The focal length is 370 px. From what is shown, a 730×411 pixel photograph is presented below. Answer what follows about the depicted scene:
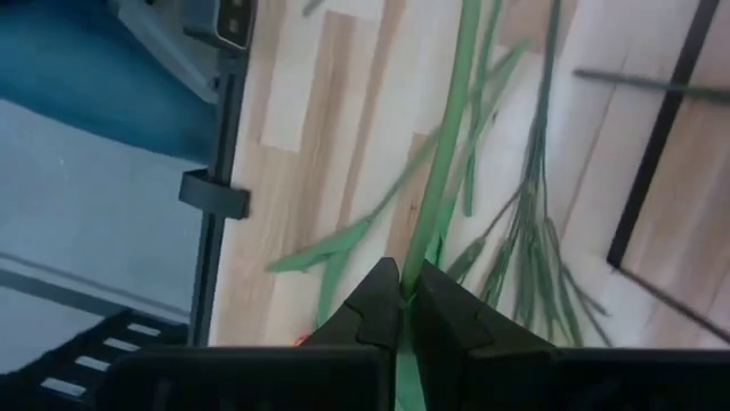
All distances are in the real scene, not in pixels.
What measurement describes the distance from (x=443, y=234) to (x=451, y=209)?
21mm

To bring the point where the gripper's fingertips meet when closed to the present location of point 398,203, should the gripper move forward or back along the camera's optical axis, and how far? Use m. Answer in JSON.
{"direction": "forward", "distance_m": 0.192}

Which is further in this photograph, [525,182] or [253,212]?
[253,212]

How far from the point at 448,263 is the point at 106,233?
1.394 meters

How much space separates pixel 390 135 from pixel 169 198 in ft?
3.782

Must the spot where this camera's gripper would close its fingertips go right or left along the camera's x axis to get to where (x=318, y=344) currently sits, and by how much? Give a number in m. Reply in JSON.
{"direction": "left", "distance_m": 0.018}

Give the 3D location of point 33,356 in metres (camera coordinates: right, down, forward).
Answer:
(-1.316, 0.590, 1.455)

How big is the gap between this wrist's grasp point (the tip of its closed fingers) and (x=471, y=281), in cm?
21.3

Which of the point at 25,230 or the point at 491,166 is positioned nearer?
the point at 491,166

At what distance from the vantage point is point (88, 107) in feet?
1.729

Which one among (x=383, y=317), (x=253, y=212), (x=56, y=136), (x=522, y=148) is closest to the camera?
(x=383, y=317)

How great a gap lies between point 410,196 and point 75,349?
47.1 cm

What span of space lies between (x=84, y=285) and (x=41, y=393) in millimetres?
1177

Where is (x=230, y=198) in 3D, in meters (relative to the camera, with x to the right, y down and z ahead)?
(-0.113, -0.008, 0.309)

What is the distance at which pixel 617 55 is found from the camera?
0.260 m

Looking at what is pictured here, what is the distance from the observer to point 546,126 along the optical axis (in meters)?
0.275

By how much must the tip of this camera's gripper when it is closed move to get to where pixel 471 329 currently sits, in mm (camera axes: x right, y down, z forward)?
(8, 3, -45)

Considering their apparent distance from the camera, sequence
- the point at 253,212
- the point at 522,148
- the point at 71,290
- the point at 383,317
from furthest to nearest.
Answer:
the point at 71,290 → the point at 253,212 → the point at 522,148 → the point at 383,317

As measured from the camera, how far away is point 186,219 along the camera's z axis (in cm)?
123.5

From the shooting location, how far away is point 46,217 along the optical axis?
51.88 inches

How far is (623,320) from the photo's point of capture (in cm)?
29.4

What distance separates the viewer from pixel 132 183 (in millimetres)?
1238

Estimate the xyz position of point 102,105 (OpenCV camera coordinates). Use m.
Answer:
(-0.380, -0.146, 0.528)

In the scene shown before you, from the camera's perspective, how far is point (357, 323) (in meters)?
0.066

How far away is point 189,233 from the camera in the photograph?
1.244 m

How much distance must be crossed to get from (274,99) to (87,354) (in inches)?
16.52

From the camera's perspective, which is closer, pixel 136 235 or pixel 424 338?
pixel 424 338
